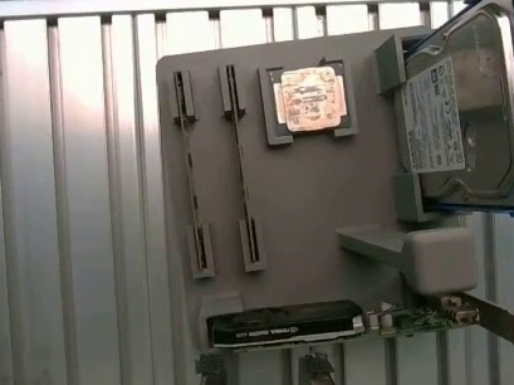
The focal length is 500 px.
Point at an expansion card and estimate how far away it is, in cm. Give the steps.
Location: (284, 326)
Edges: (208, 334), (475, 309)
Size in pixels = sqrt((475 - 208)^2 + (334 - 309)^2) = 268 px
True size ≈ 15.8 cm
Depth = focal length * true size / size in pixels = 500 * 15.8 / 268 = 29.5 cm
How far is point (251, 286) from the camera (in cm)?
35.9
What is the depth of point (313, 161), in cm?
36.2
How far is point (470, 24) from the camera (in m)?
0.245
